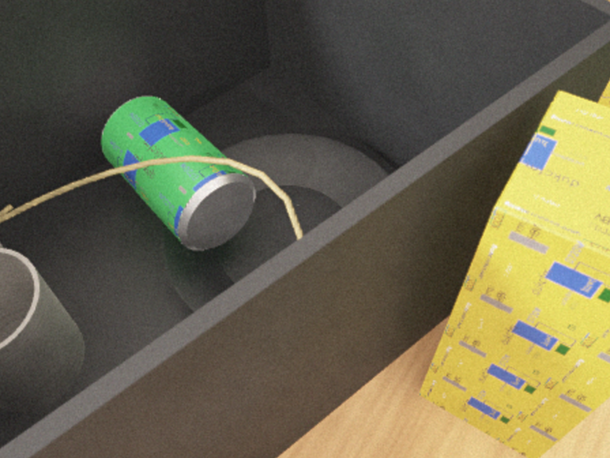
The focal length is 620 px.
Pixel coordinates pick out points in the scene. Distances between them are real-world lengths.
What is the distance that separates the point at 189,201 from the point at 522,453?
0.26 metres

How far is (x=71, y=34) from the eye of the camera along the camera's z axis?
16.89 inches

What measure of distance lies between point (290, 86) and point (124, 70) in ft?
0.55

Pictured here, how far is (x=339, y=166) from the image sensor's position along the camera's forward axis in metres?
0.51

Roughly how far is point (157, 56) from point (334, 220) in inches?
12.71

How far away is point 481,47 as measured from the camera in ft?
1.23

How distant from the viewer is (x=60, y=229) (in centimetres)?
49.8

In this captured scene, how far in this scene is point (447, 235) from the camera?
32.5 centimetres

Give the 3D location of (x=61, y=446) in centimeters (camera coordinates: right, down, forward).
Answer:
(-8.0, 7.1, 19.9)

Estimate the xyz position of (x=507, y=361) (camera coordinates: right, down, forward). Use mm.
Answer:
(102, 67, 328)

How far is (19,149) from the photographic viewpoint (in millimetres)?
464

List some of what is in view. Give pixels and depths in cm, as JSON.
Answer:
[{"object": "box", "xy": [587, 270], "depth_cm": 24.4}, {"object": "can", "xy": [177, 187], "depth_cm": 41.1}]

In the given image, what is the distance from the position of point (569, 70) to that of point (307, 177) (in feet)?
0.86

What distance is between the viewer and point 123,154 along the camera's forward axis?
0.45 meters

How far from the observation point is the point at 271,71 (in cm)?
59.8
